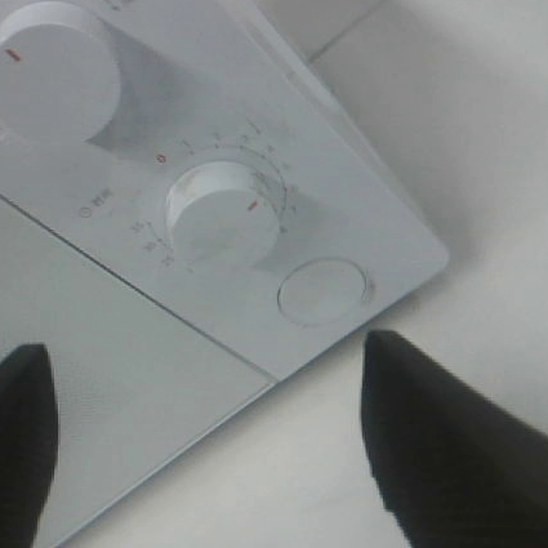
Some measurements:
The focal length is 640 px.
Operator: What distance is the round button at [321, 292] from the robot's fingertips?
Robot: 13.8 centimeters in a straight line.
